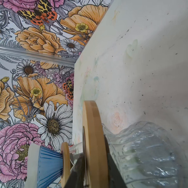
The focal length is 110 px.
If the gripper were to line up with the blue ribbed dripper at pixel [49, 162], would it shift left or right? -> left
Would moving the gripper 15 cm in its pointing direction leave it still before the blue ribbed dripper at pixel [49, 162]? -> nope
